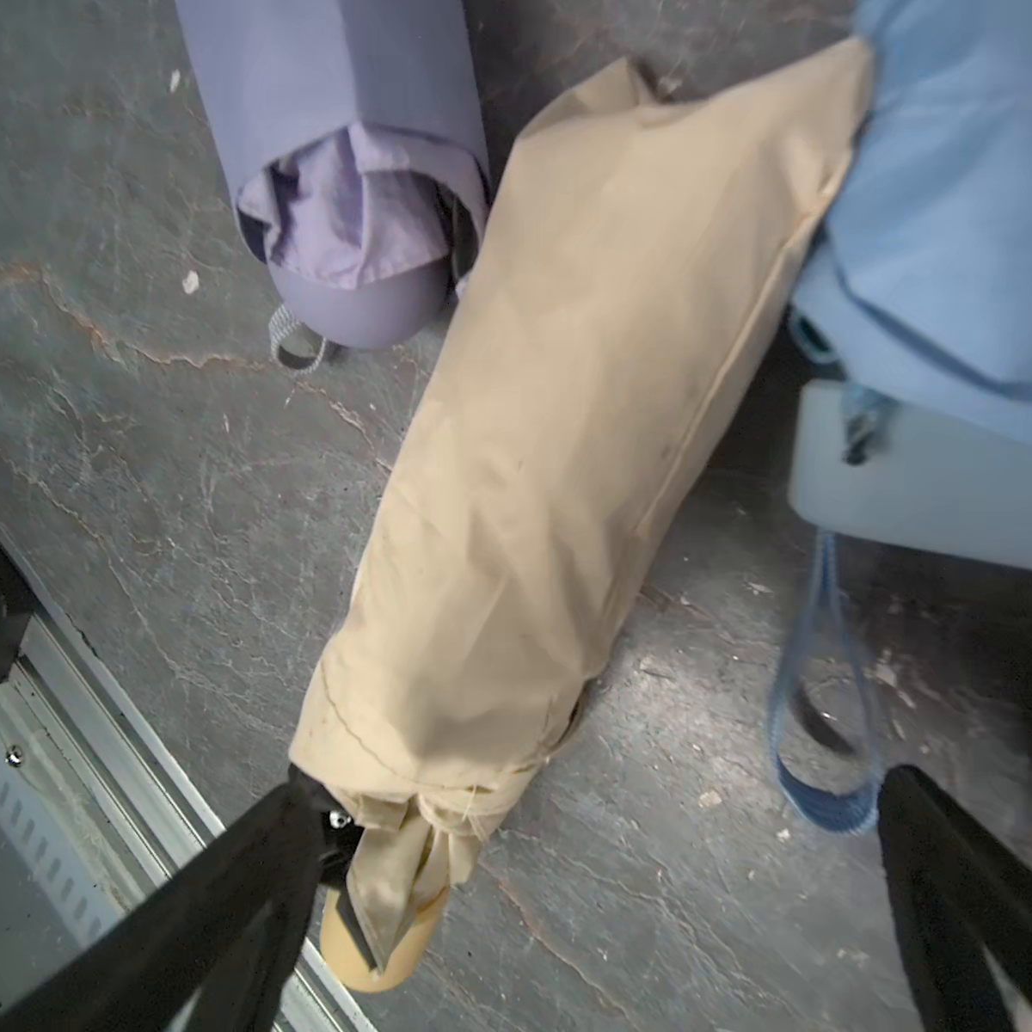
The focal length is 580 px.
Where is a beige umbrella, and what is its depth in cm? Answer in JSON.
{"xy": [535, 448], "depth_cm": 10.1}
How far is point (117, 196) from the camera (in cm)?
20.8
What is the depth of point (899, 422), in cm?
8.7
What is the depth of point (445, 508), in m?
0.106
